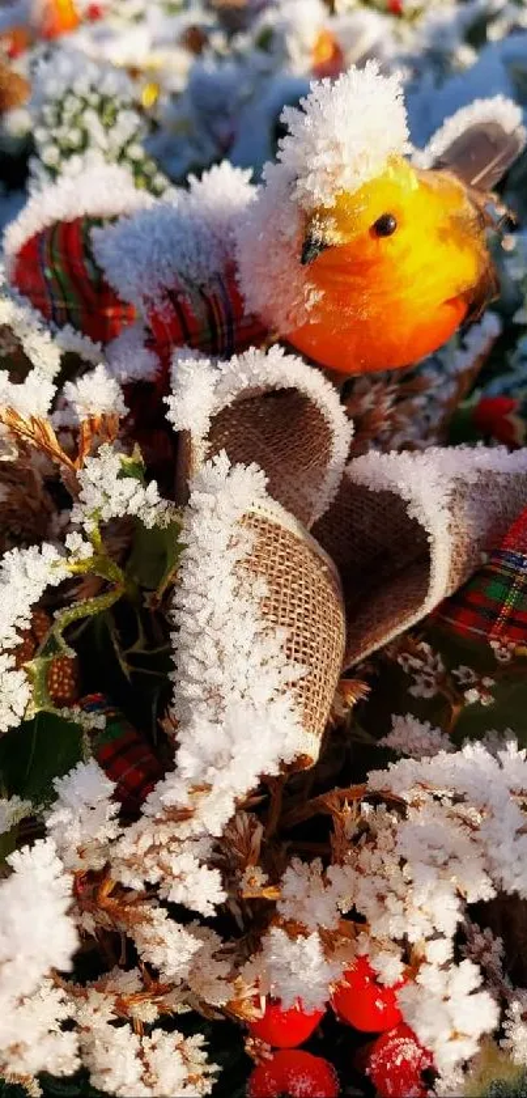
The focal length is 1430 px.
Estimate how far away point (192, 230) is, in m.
0.34
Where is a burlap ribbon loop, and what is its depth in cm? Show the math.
Position in the image: (300, 613)
Opposite edges: (271, 500), (315, 759)
Apparent size = sqrt((315 - 271)^2 + (759 - 500)^2) = 263 px
True size: about 5.3 cm
Depth = focal length * true size / apparent size = 1430 * 5.3 / 263 = 28.8 cm
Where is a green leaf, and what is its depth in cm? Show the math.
Position in the image: (154, 556)
Opposite edges: (144, 589), (171, 522)
Apparent size = sqrt((171 - 144)^2 + (589 - 522)^2) = 72 px
True size: about 1.5 cm
Depth = focal length * true size / apparent size = 1430 * 1.5 / 72 = 29.8 cm
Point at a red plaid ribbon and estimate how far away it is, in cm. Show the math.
Position in the image: (69, 282)
Opposite edges: (35, 233), (113, 338)
Apparent size = sqrt((113 - 35)^2 + (338 - 233)^2) = 131 px
True size: about 3.2 cm
Depth = focal length * true size / apparent size = 1430 * 3.2 / 131 = 34.9 cm
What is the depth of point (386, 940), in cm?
26.7
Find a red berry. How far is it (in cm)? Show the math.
Position in the image: (366, 1000)
Opposite edges: (344, 973), (390, 1029)
Apparent size = sqrt((390 - 344)^2 + (1029 - 973)^2) = 72 px
True size: about 1.4 cm
Depth = focal length * true size / apparent size = 1430 * 1.4 / 72 = 27.8 cm
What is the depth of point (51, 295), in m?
0.36
